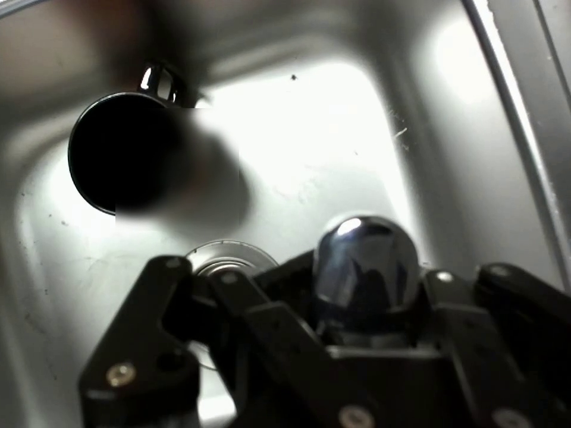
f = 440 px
the black mug size along longest axis (centimetres): 12
the black mug width across (centimetres): 7
the black mug/the drain closer to camera: black mug
distance the drain located at x=225, y=256 to the black mug located at x=121, y=151 (centimetres): 14
